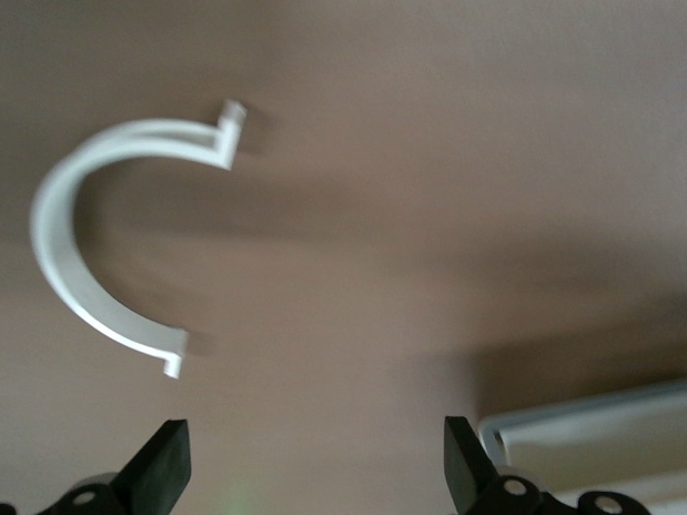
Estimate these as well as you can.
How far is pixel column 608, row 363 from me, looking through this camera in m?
About 0.370 m from the camera.
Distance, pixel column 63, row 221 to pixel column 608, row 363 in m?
Roughly 0.427 m.
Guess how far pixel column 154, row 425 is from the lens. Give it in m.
I'd say 0.375 m.
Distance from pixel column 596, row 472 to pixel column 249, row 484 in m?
0.331 m or so.
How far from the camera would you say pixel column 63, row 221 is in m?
Maybe 0.248 m.
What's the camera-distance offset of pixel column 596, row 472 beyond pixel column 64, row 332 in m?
By about 0.061 m.
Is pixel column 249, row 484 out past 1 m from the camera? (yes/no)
No
